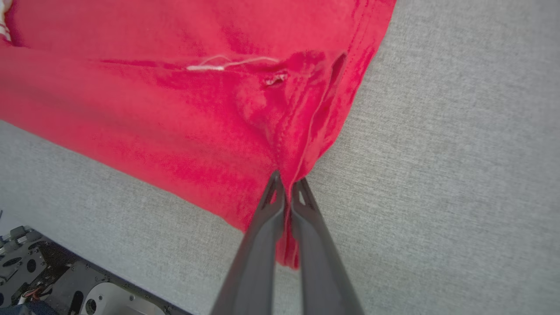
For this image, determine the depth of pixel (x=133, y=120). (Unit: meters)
Pixel (x=133, y=120) sits about 0.14 m away.

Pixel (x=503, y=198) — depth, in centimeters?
Somewhere near 12 cm.

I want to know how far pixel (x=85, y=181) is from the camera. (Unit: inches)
Roughly 7 in.

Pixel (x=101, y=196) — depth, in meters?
Maybe 0.16 m.

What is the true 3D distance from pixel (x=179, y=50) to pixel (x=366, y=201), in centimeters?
Close to 16 cm.

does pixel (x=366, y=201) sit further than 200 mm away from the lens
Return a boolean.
False

